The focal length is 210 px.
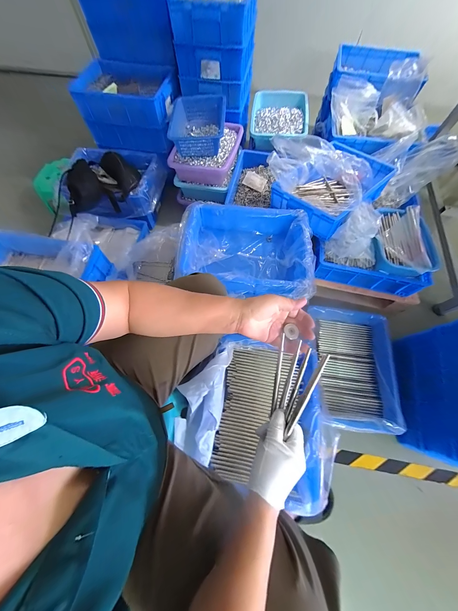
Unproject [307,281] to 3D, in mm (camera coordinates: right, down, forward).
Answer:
(240, -72, 633)

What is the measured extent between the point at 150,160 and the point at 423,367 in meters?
1.514

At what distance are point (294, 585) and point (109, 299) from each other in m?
0.489

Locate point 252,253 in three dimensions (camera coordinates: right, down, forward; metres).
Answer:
(0.090, -0.198, 0.793)

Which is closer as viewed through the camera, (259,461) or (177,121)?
(259,461)

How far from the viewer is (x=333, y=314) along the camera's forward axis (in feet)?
2.800

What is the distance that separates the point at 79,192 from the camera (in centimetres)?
96.2

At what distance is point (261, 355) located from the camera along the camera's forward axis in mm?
695

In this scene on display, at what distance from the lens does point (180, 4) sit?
0.763 metres

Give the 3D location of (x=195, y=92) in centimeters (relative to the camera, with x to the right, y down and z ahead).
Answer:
(-15.1, -95.9, 93.2)

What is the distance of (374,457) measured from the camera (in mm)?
745

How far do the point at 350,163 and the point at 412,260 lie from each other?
0.442 metres

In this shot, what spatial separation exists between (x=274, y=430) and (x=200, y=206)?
0.719 m

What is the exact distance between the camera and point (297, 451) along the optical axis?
301mm

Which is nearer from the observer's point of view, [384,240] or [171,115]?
[384,240]

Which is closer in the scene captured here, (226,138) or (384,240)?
(384,240)

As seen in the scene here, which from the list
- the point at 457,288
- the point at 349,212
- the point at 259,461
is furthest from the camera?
the point at 457,288

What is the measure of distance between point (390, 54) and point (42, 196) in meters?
1.965

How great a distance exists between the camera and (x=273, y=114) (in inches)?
42.32

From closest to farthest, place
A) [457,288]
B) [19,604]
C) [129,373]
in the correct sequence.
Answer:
[19,604], [129,373], [457,288]

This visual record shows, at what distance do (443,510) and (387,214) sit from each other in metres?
1.551

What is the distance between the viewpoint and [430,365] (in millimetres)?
717

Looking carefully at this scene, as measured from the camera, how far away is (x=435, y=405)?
0.665 meters
